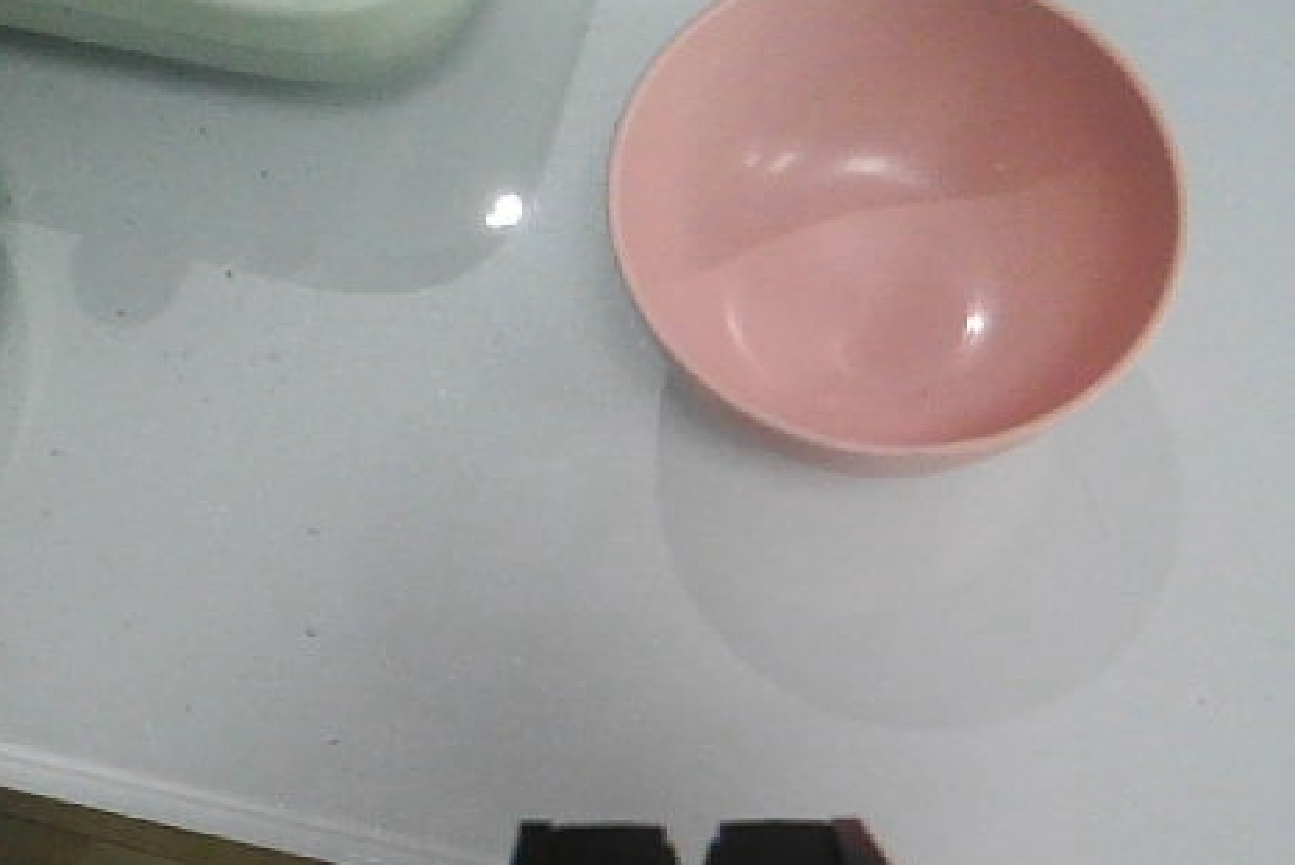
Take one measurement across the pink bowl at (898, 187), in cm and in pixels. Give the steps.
Actual span: about 13.5 cm
Edges: (612, 208), (1182, 208)
Span in the image = 1182 - 612 = 570 px
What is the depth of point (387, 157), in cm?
39.3
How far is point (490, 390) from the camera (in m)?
0.371
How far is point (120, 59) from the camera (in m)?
0.401
